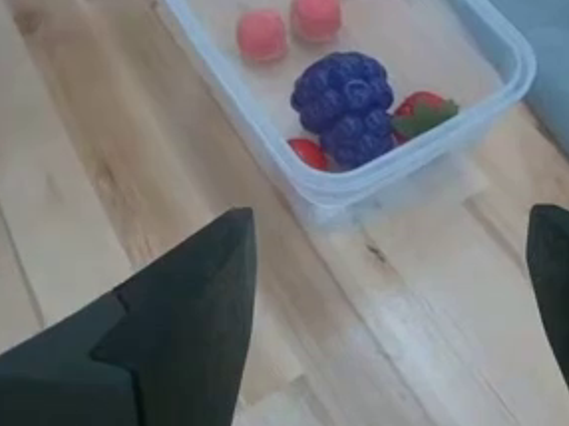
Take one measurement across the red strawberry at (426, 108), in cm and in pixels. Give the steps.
Real span ≈ 2.9 cm
Edge pixels: (394, 125), (446, 99)
Span in the image = sqrt((446 - 394)^2 + (125 - 99)^2) = 58 px
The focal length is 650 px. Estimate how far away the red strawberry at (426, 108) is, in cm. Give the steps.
Distance from the camera = focal length * real span / span in the image = 650 * 2.9 / 58 = 32.5 cm
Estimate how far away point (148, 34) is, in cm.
38.7
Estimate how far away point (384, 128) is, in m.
0.307
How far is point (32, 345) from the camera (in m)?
0.063
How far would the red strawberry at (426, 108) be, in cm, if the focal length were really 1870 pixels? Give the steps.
Distance from the camera = focal length * real span / span in the image = 1870 * 2.9 / 58 = 93.5 cm
